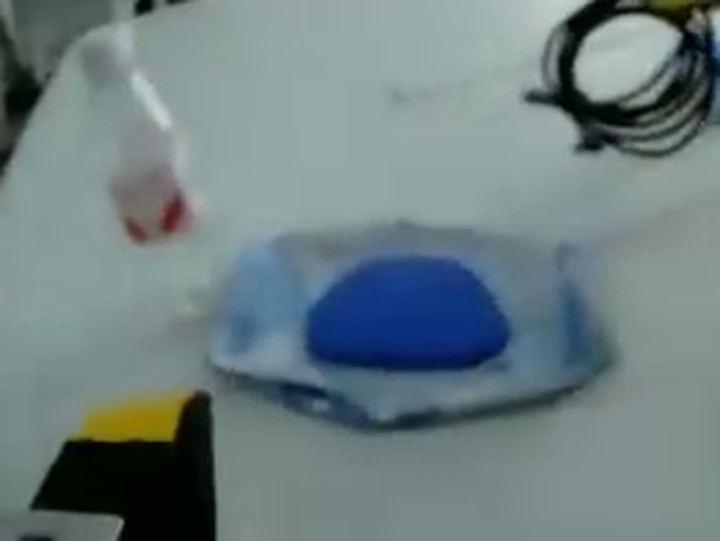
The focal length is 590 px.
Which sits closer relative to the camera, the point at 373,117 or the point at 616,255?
the point at 616,255

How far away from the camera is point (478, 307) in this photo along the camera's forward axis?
304 millimetres

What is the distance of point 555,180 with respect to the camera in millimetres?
381

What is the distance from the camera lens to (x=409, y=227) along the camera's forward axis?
0.356 meters

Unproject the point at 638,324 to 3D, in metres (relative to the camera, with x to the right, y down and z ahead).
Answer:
(0.142, 0.032, 0.281)

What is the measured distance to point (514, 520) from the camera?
22.9cm

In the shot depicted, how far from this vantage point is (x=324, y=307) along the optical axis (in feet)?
1.072

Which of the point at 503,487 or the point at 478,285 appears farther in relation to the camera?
the point at 478,285

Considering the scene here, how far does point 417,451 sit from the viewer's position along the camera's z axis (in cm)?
26.7

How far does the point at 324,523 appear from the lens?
251mm

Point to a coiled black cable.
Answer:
[641,70]

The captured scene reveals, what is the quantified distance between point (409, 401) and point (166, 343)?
0.162 meters

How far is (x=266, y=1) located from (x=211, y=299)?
2.076ft

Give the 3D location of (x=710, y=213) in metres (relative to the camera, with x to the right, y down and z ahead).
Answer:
(0.218, -0.030, 0.319)

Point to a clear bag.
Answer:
(409,318)

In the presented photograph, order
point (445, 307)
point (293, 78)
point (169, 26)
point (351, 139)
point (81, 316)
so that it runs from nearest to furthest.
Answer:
point (445, 307)
point (81, 316)
point (351, 139)
point (293, 78)
point (169, 26)

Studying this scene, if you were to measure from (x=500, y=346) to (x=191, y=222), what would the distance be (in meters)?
0.180

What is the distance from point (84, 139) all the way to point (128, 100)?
382 mm

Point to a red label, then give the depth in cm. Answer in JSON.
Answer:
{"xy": [155, 213], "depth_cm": 30.9}

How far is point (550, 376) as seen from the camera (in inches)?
10.49
